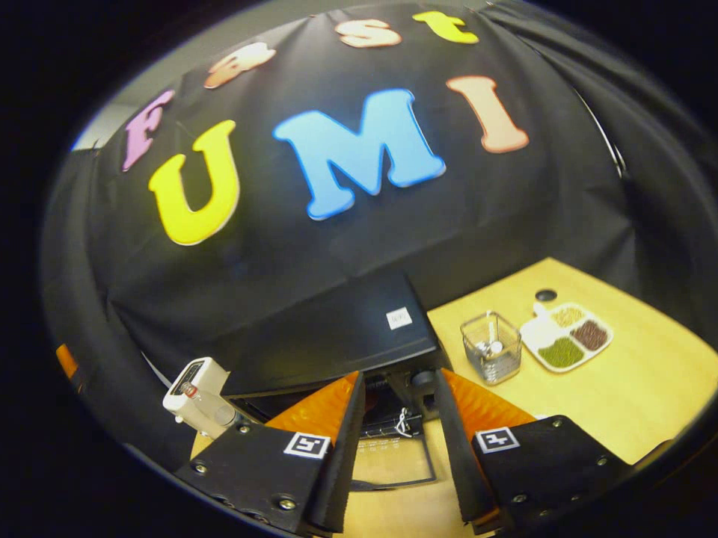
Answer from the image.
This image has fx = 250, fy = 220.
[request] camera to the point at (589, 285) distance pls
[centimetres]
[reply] about 37.6 centimetres
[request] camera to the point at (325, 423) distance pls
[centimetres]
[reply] about 8.2 centimetres
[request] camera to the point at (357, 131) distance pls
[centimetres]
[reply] about 46.7 centimetres
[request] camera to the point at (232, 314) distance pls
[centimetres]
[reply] about 56.9 centimetres
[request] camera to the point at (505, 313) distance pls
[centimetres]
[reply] about 46.0 centimetres
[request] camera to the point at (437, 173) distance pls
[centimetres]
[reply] about 50.0 centimetres
